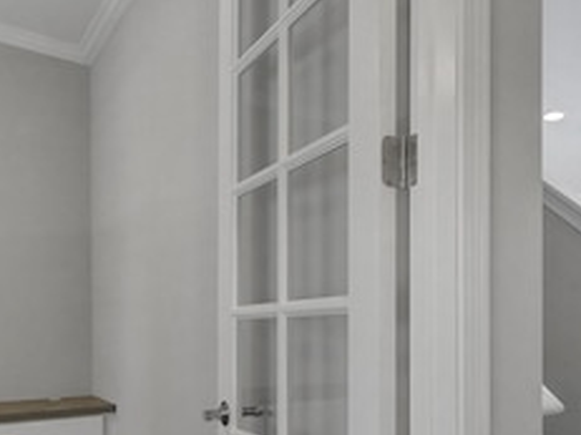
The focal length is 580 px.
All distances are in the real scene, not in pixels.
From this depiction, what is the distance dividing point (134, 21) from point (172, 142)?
2.81 feet

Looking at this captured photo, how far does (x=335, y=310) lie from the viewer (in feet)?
3.80

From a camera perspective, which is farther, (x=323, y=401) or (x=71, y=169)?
(x=71, y=169)

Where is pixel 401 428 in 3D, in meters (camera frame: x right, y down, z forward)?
(0.20, 0.38, 0.96)

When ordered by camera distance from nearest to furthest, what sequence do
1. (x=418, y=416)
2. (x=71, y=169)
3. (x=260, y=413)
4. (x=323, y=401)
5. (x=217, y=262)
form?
(x=418, y=416), (x=323, y=401), (x=260, y=413), (x=217, y=262), (x=71, y=169)

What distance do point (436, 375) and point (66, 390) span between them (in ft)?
9.97

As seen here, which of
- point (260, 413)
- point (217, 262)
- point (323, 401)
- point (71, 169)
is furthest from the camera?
point (71, 169)

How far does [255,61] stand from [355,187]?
72 centimetres

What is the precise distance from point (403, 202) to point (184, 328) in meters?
1.39

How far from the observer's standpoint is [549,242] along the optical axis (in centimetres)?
197

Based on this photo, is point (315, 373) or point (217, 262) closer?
point (315, 373)

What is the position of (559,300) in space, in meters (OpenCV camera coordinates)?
(0.98, 0.30, 1.93)

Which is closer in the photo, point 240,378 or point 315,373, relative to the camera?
point 315,373

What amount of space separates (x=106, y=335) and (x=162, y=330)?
0.92m

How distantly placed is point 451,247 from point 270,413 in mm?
745

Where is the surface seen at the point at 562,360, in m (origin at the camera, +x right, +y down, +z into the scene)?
(0.99, 0.52, 1.88)

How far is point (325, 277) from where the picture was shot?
1.27 metres

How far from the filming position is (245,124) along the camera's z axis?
171 centimetres

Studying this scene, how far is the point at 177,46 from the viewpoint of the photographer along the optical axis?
2496 mm

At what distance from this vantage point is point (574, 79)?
11.8ft

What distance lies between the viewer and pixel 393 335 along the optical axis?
3.19 ft

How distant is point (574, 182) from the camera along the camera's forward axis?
5.87 metres

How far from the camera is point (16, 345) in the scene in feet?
11.1
